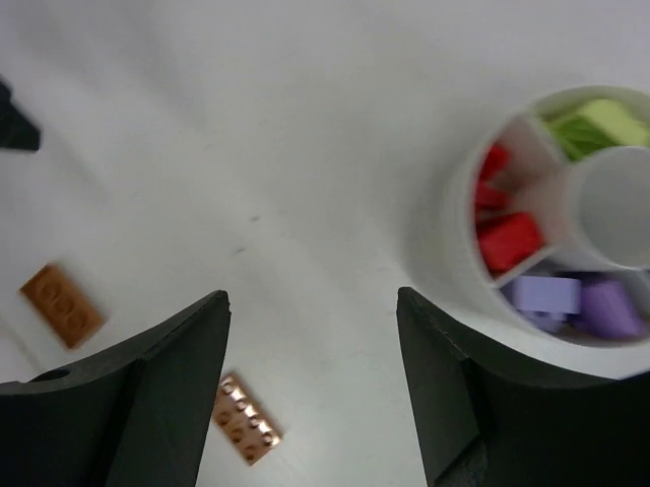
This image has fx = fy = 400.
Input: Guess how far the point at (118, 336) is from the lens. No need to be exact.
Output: Approx. 32 centimetres
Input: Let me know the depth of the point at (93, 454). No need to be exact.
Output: Approx. 6 centimetres
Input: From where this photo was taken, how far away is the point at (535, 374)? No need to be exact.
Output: Approx. 7 centimetres
